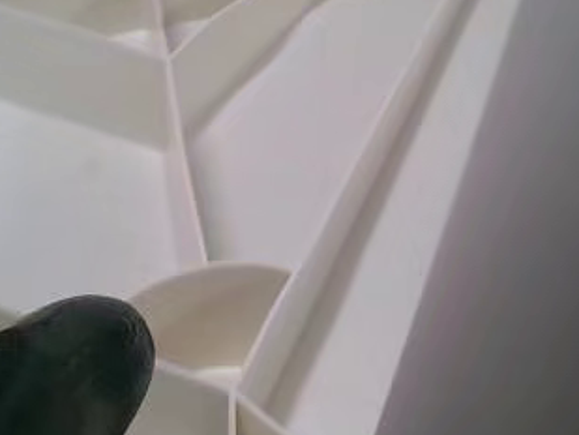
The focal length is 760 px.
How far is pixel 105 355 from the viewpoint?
83mm

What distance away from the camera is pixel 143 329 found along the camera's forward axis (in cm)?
9.7

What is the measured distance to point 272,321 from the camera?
0.470 feet

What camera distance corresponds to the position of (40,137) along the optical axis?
22.9cm

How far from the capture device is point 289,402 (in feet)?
0.483

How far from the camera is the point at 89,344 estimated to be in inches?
3.20

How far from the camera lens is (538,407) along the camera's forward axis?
60 millimetres
